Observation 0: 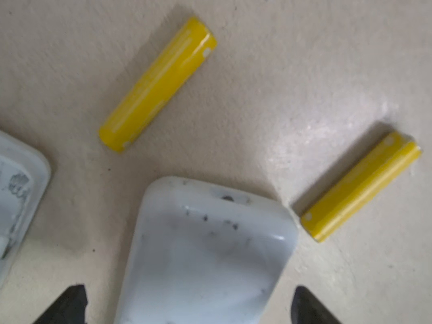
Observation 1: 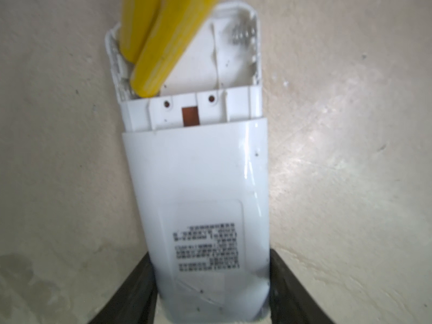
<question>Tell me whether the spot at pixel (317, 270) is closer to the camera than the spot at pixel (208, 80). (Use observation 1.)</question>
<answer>Nope</answer>
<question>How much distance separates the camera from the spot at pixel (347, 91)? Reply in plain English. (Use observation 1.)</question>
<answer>69 mm.</answer>
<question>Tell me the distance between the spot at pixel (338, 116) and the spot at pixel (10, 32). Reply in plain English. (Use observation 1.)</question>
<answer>Roughly 122 mm in a straight line.</answer>
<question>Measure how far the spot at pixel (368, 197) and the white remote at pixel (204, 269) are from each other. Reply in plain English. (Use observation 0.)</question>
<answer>59 mm</answer>
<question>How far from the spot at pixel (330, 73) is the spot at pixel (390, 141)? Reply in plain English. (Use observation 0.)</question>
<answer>Just about 29 mm.</answer>
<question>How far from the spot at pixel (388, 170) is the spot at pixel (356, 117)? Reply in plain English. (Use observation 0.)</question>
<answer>Approximately 19 mm.</answer>
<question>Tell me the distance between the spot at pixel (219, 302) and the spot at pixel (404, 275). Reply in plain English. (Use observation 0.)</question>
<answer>Roughly 85 mm.</answer>
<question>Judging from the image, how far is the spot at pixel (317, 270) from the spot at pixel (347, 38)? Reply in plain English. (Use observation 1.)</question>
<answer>Roughly 96 mm in a straight line.</answer>
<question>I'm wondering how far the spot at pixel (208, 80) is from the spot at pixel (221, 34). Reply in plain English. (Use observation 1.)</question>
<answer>approx 14 mm</answer>
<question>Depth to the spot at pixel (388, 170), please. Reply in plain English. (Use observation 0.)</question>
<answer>94 mm, roughly.</answer>
